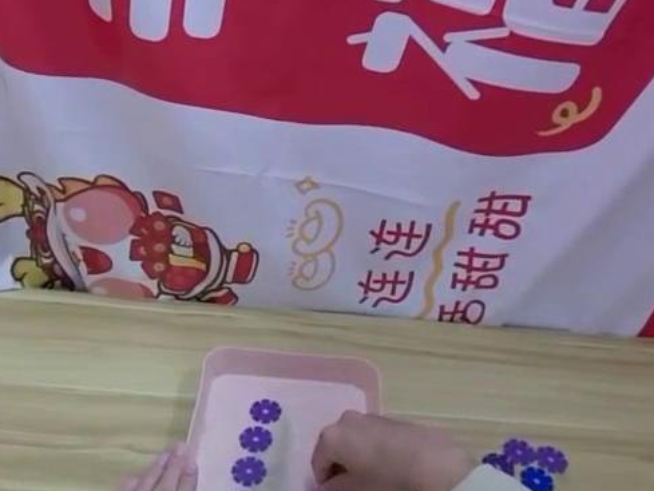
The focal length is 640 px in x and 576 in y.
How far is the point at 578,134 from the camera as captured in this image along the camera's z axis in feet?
2.191

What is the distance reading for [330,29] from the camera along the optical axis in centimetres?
58.2

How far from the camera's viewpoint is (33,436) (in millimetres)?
618

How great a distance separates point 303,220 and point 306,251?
0.151ft

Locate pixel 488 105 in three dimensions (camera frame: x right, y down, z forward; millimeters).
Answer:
(158, -153, 647)

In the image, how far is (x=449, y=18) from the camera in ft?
1.906

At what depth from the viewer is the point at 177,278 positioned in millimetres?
786

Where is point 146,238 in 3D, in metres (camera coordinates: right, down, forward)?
(-0.212, -0.009, 0.740)

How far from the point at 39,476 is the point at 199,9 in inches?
19.50

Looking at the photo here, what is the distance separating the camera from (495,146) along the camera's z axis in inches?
26.64

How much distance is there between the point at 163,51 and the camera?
579mm

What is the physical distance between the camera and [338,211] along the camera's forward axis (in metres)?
0.719

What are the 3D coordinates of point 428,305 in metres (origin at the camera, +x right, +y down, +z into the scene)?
(0.127, 0.084, 0.819)

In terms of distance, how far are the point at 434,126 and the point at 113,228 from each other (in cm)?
37.3

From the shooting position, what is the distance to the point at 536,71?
2.014 feet

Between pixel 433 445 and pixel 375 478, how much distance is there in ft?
0.179
